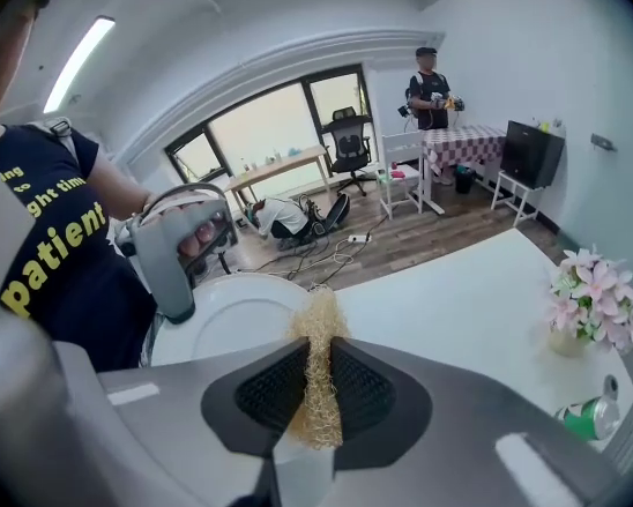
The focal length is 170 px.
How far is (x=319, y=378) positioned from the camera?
9.7 centimetres

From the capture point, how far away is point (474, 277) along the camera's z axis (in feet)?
1.07

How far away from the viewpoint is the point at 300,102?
2.19 metres

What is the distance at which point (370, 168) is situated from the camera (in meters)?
2.68

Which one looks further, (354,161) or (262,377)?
(354,161)

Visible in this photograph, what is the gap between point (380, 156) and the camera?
8.731 ft

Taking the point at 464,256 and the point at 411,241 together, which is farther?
the point at 411,241

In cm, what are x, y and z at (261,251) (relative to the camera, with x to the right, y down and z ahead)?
(-69.0, -2.8, 213.7)

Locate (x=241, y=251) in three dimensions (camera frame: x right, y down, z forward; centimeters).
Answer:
(-102.4, -3.1, 229.5)

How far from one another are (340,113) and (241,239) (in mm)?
2411

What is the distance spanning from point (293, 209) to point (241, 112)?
82.85 inches

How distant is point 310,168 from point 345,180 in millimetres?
692

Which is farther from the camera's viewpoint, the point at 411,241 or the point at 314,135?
the point at 314,135

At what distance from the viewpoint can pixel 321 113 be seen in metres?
2.35

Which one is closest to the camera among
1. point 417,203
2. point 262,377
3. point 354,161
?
point 262,377

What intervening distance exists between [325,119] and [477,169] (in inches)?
93.99

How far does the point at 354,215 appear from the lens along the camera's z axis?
2082 millimetres

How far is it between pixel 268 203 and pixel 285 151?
61.64 inches

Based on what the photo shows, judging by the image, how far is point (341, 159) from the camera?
8.058 feet

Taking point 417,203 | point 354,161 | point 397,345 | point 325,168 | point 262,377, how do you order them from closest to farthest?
point 262,377, point 397,345, point 417,203, point 354,161, point 325,168

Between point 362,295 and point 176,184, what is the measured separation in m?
3.80

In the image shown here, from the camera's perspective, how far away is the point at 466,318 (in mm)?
279

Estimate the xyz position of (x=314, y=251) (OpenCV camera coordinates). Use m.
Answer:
(-0.019, -0.025, 1.834)
